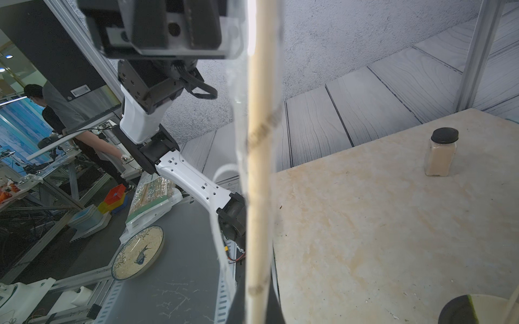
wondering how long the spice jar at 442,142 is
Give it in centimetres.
10.7 cm

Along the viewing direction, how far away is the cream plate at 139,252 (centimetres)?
59.0 cm

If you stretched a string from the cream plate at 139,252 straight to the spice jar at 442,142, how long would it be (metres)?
0.864 m

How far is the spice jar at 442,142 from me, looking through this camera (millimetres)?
395 mm

